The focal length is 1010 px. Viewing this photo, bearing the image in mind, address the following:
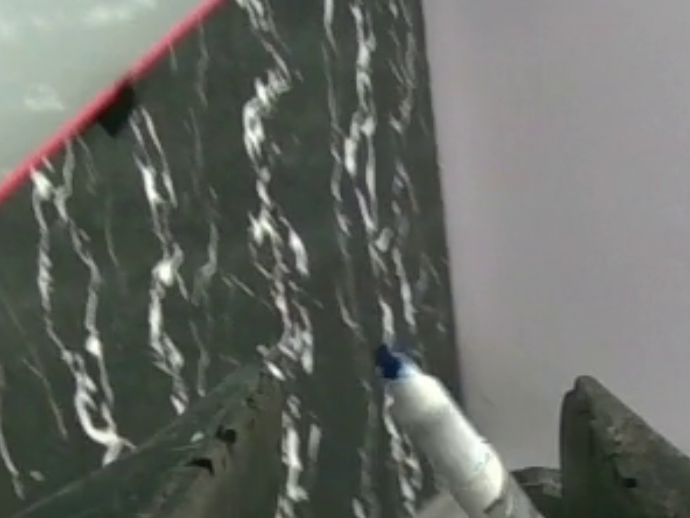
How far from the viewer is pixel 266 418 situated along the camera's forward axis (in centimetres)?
13.8

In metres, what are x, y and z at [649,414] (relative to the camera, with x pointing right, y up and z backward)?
(0.229, -0.116, -0.736)

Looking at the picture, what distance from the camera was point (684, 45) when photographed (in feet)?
2.249

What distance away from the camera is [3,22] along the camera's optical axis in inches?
9.24

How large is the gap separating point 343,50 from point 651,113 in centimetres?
23.2

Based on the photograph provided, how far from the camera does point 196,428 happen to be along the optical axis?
120mm

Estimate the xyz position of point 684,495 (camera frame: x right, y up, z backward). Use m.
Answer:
(0.032, -0.022, -0.093)

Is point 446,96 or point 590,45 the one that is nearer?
point 590,45

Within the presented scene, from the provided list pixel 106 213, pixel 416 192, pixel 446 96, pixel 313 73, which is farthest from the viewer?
pixel 446 96

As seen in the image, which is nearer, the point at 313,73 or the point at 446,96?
the point at 313,73

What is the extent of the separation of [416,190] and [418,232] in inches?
1.16

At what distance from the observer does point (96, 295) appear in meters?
0.422

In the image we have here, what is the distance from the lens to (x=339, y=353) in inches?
23.62

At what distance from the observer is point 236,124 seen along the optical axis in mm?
519

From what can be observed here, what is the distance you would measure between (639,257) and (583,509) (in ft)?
2.046

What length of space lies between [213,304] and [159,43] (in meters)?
0.137

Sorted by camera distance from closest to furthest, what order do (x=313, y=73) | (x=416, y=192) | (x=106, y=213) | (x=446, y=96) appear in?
(x=106, y=213) → (x=313, y=73) → (x=416, y=192) → (x=446, y=96)

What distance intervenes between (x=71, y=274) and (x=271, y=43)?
199 millimetres

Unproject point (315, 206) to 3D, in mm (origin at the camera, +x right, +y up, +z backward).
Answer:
(-15, 30, -587)

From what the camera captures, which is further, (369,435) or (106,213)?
(369,435)

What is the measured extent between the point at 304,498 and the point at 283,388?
0.063 m

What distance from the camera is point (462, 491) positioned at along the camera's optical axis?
15.7 cm

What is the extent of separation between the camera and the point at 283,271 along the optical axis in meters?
0.551
